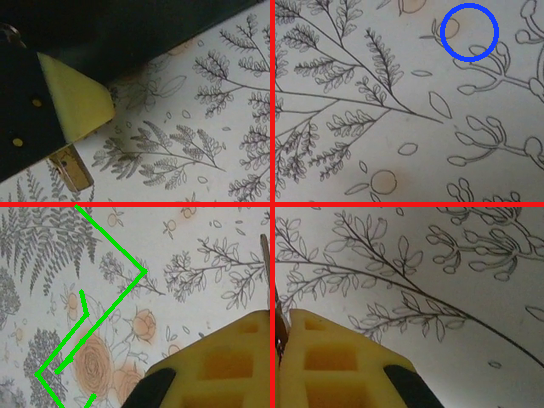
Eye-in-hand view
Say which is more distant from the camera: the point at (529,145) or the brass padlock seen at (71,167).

The brass padlock seen at (71,167).

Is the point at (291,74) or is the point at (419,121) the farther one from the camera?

The point at (291,74).

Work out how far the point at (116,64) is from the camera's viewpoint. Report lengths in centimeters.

Approximately 18.0 centimeters.

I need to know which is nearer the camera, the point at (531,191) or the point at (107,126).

The point at (531,191).

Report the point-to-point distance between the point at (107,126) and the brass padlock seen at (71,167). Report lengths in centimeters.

Approximately 4.8 centimeters.

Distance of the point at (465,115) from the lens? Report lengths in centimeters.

Approximately 10.6 centimeters.

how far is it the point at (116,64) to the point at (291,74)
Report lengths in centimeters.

Approximately 10.4 centimeters.

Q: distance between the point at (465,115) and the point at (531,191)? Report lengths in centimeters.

Approximately 3.0 centimeters.

